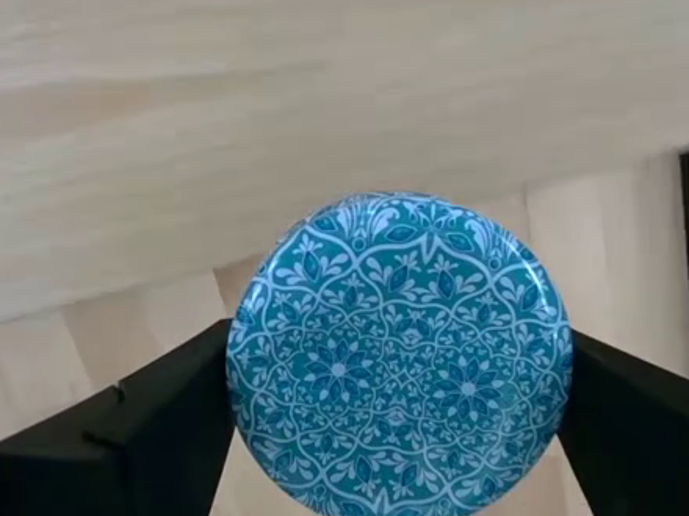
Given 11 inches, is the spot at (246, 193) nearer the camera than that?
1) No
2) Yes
2
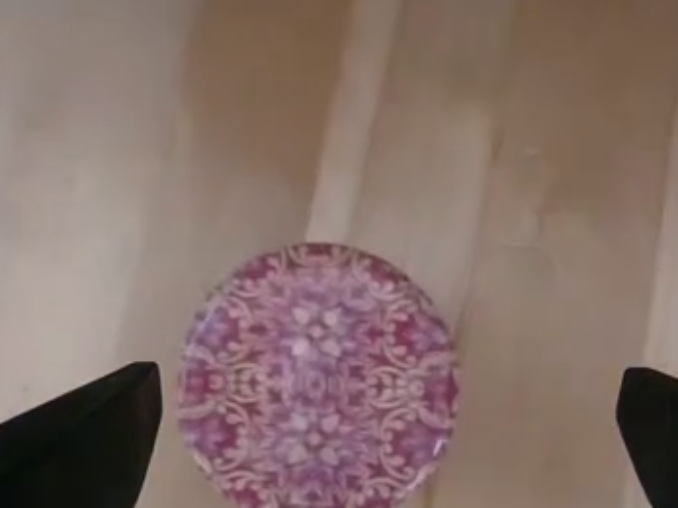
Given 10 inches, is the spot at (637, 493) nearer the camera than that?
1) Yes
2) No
1
